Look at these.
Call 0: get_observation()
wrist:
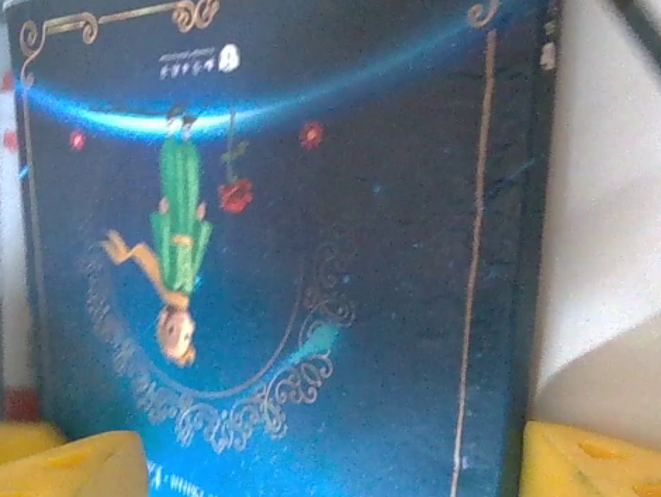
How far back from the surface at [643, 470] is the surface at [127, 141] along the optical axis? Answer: 6.8 cm
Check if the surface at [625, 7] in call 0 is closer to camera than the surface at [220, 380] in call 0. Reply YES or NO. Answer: YES
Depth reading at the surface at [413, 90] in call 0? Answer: 9.5 cm
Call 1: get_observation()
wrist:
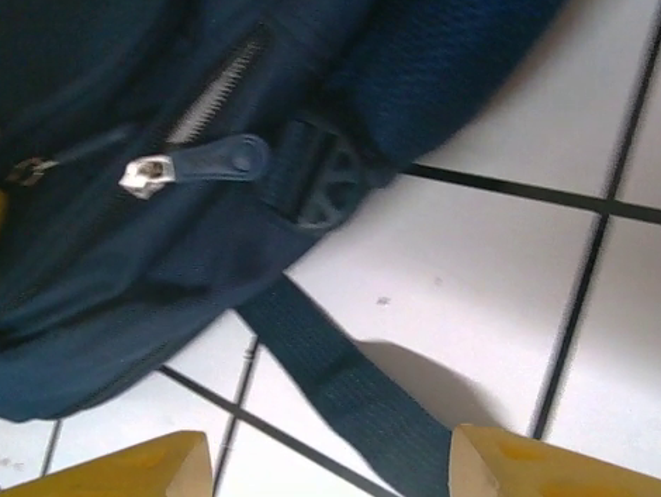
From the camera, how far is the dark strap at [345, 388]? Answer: 17.9 cm
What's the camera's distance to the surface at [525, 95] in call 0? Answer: 8.5 cm
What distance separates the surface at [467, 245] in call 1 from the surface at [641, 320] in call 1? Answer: 4.9 cm
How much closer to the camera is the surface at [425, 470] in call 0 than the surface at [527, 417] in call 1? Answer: 5.7 cm
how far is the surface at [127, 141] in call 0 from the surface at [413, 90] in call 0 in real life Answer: 8.0 cm
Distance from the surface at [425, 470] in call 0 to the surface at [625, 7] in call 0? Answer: 8.1 cm
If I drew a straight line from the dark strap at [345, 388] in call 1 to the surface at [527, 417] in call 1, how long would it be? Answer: 5.6 cm
